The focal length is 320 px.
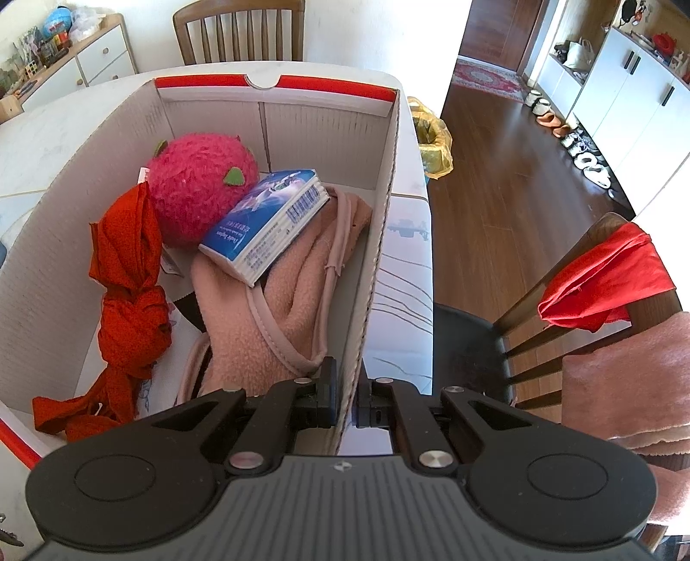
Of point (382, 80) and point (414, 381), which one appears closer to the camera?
point (414, 381)

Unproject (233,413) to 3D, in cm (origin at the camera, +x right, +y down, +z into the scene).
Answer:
(-2.8, 3.2, 7.6)

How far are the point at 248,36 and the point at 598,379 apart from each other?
1260mm

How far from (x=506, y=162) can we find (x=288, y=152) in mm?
1594

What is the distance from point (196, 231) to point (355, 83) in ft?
0.47

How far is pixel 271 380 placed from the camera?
141 millimetres

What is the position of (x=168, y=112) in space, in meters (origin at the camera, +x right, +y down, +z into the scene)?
(-0.149, -0.151, 0.217)

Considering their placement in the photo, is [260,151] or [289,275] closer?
[289,275]

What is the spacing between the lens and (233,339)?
0.14 meters

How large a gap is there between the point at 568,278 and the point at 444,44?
0.99m

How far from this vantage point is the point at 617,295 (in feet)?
0.91

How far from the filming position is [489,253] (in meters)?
1.14

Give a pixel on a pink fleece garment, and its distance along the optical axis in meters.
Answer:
[276,310], 0.165 meters

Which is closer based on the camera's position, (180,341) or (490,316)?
(180,341)

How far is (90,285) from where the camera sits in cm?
18.7

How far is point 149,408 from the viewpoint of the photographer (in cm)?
16.6

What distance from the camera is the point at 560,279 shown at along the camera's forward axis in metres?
0.36

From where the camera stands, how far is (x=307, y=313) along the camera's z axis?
0.17m
